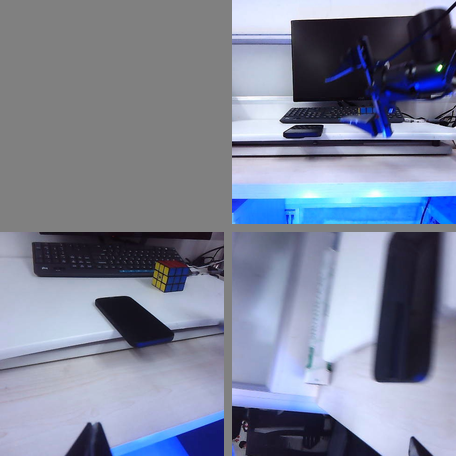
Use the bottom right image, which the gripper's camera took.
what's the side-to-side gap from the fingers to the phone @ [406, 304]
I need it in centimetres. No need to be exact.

right 6 centimetres

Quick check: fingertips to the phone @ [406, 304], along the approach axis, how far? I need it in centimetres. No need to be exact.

12 centimetres

